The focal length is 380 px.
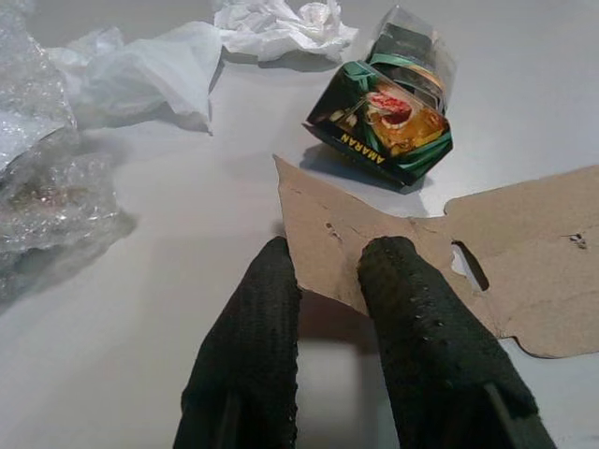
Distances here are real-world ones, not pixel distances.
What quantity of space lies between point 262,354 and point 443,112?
140 millimetres

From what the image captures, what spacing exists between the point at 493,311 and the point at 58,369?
0.418 ft

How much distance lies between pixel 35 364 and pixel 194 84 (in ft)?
0.453

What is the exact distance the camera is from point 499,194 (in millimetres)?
147

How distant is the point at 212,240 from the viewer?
13.9 centimetres

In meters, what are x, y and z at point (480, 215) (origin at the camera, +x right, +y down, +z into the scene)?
(0.066, -0.003, 0.139)

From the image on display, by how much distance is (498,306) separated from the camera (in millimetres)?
112

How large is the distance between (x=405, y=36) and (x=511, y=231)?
0.114 m

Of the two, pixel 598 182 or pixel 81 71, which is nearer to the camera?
pixel 598 182

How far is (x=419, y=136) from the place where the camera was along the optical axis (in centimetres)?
14.2

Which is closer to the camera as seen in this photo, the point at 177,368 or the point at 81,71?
the point at 177,368

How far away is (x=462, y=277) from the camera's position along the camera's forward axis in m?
0.120

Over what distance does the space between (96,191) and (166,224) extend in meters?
0.027

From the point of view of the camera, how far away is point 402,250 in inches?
3.46

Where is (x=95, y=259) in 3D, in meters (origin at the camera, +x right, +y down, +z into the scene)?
(-0.074, 0.013, 0.134)

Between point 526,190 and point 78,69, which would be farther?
point 78,69

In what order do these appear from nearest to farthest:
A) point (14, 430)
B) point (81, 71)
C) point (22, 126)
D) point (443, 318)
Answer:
point (443, 318), point (14, 430), point (22, 126), point (81, 71)

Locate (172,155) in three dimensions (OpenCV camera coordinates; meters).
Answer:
(-0.061, -0.032, 0.178)

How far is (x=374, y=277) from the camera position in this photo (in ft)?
0.291

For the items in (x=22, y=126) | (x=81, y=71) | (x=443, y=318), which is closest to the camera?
(x=443, y=318)

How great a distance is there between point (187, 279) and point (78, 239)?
3.9 cm

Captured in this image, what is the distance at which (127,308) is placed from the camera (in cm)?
12.0

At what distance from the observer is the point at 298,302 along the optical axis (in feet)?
0.272
